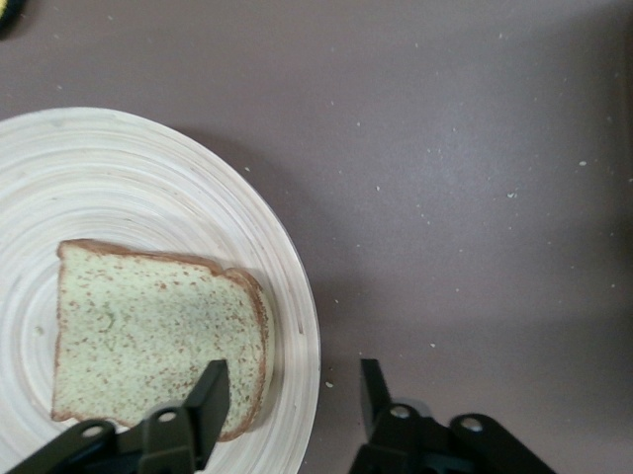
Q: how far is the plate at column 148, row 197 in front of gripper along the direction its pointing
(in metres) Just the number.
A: 0.086
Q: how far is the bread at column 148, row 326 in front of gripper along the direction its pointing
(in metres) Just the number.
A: 0.063
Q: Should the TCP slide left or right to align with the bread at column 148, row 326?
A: left
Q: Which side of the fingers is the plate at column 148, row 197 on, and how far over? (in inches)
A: left 3.8
